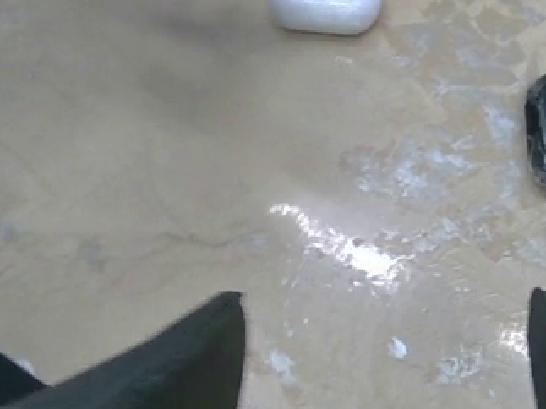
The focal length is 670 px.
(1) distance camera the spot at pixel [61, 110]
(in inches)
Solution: 17
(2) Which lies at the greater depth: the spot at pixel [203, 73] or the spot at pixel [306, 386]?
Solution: spot at pixel [203, 73]
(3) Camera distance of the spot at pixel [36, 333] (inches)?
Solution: 15
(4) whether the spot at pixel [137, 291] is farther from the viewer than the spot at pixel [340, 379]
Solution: yes
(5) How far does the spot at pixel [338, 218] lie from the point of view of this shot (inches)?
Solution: 14
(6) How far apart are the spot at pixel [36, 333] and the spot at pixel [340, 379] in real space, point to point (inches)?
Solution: 7
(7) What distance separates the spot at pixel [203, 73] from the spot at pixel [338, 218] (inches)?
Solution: 5
